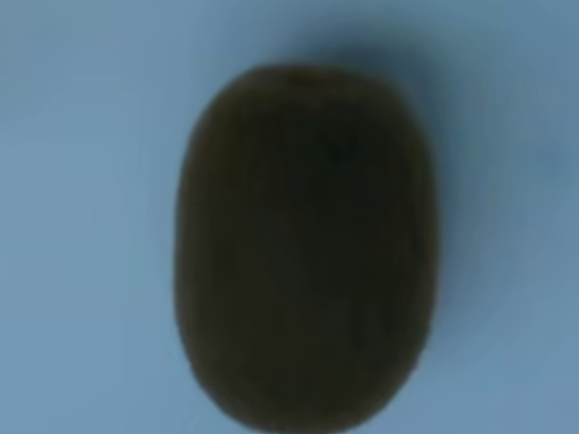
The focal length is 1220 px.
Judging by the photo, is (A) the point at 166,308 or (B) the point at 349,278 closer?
(B) the point at 349,278

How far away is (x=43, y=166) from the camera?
287 mm

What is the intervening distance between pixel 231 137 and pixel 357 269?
3.6cm

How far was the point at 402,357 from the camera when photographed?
252 mm

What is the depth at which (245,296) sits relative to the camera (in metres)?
0.238

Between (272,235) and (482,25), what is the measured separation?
0.072 meters

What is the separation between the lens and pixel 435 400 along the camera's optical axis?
0.295 metres

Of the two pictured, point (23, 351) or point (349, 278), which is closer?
point (349, 278)

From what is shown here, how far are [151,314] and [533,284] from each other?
0.090 metres

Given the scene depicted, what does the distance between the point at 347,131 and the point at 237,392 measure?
0.183 feet

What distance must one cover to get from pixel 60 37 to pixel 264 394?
9.4 cm

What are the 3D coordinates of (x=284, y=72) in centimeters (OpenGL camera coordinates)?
(-0.1, 3.0, -25.6)

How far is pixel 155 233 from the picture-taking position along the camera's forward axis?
290 millimetres

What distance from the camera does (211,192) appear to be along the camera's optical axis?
0.777ft

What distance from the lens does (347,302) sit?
239mm

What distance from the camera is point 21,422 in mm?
309

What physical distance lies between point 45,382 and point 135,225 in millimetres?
47

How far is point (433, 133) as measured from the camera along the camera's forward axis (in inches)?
10.79

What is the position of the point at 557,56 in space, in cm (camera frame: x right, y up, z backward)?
(5.9, 3.6, -26.7)

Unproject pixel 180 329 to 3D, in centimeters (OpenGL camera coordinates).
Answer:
(-2.2, -2.2, -24.9)
